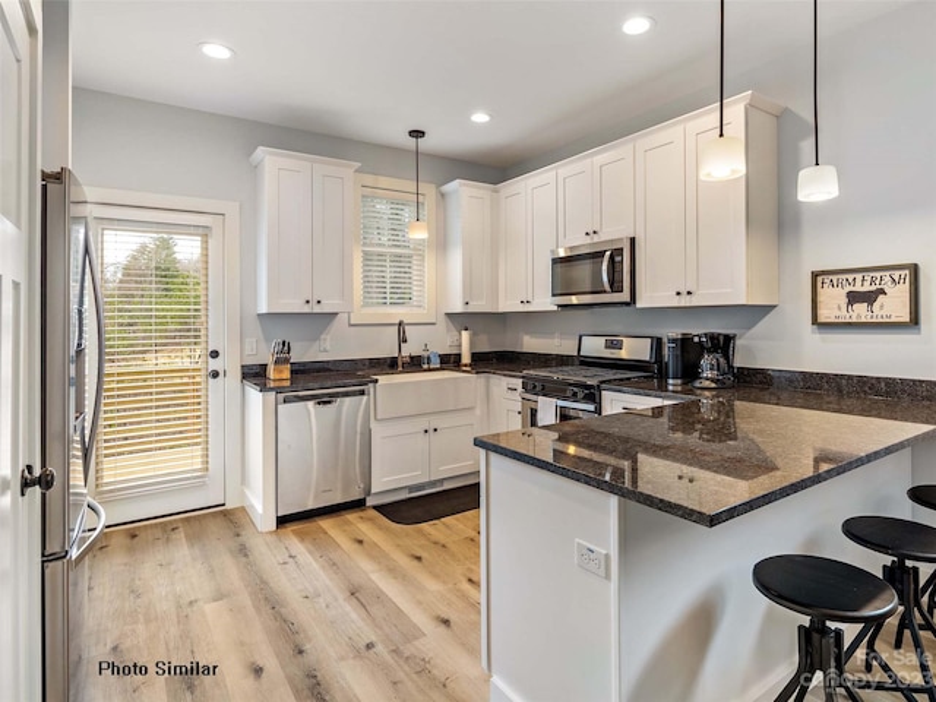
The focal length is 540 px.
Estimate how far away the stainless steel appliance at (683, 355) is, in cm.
325.4
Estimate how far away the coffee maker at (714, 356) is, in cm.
313.7
